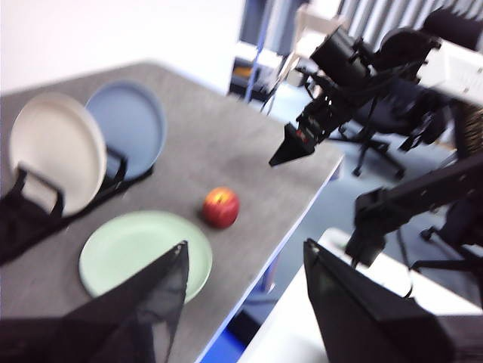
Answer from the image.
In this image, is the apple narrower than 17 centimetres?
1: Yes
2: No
1: Yes

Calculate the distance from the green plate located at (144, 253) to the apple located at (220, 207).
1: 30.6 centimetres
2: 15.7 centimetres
2: 15.7 centimetres

